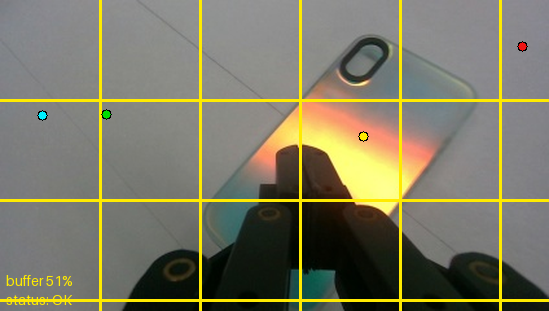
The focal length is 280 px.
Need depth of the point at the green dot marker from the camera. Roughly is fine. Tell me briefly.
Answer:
Around 181 mm.
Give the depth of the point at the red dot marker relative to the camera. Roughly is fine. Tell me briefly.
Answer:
158 mm or so.
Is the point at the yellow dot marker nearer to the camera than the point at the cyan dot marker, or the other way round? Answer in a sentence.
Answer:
The point at the yellow dot marker is closest.
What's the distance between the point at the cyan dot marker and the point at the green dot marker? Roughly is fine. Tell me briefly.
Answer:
About 48 mm.
